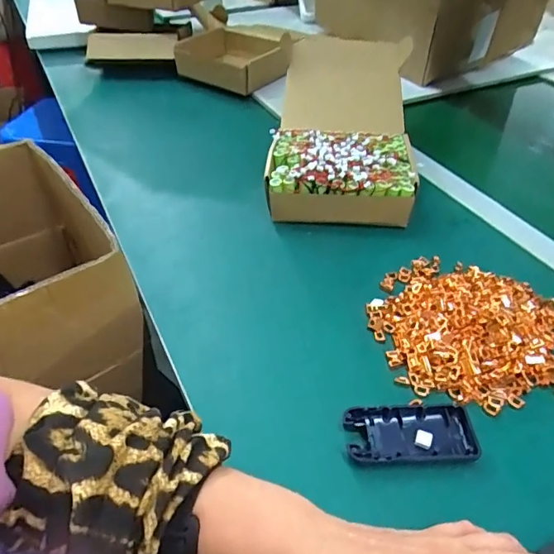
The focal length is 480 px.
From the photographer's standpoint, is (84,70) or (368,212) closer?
(368,212)

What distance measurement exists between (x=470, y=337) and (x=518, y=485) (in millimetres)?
122

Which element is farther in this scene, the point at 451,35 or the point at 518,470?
the point at 451,35

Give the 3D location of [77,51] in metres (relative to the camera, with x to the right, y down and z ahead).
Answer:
(-0.416, -0.470, 0.998)

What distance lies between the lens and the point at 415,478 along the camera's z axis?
344mm

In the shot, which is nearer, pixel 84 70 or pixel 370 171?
pixel 370 171

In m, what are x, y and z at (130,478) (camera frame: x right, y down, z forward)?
(-0.081, 0.111, 0.263)

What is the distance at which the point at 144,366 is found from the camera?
0.528 metres

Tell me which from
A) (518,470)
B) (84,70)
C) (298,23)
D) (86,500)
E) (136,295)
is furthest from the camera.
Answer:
(298,23)

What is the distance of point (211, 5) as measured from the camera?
1.054 m

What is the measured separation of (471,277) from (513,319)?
2.51 inches

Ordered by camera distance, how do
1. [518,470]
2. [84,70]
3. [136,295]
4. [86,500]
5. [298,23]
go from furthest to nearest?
1. [298,23]
2. [84,70]
3. [136,295]
4. [518,470]
5. [86,500]

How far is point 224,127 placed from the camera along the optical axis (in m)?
0.828

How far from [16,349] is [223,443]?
0.225 m

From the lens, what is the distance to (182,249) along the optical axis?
55.3 cm

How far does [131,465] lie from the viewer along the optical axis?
268mm

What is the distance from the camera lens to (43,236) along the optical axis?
0.647 meters

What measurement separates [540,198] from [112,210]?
26.32 inches

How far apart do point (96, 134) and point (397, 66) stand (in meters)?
0.528

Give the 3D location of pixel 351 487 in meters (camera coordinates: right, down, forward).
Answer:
(0.054, 0.153, 0.347)

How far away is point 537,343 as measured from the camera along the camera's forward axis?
41.6 cm

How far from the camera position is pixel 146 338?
0.516m

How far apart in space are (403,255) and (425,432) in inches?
8.29
